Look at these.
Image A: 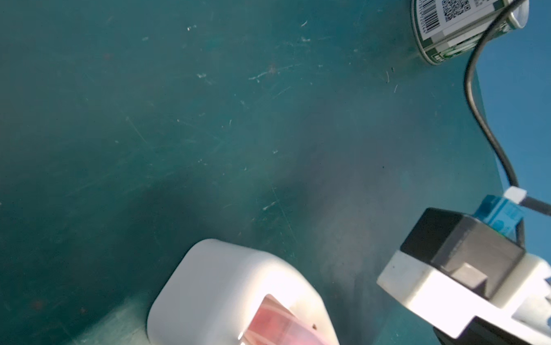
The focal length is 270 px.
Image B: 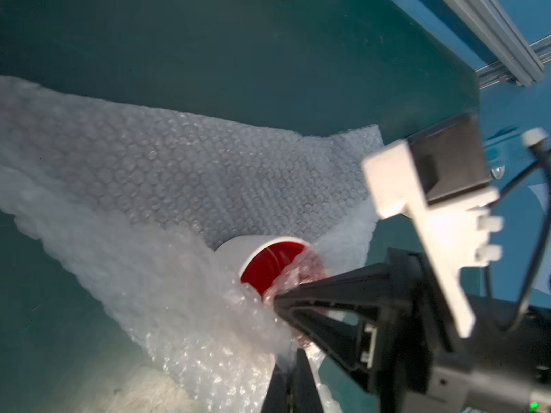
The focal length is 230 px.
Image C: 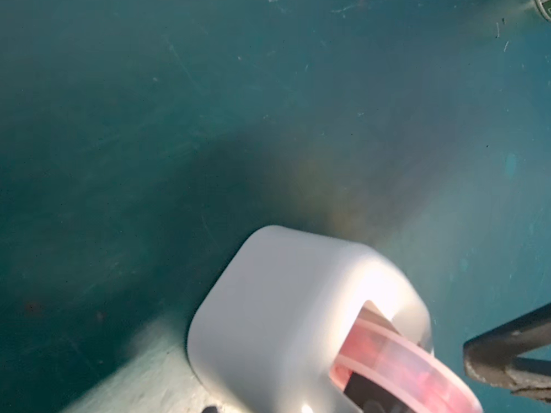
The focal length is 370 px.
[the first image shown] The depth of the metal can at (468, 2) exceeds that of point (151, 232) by 14.4cm.
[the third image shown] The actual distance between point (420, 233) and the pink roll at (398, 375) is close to 10.0cm.
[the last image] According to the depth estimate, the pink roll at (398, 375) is 9.7cm from the camera.
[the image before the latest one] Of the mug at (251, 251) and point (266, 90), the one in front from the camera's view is the mug at (251, 251).
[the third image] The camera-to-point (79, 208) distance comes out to 10.1cm.
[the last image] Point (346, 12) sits 15.0cm from the camera.
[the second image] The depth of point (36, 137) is 16.1cm.
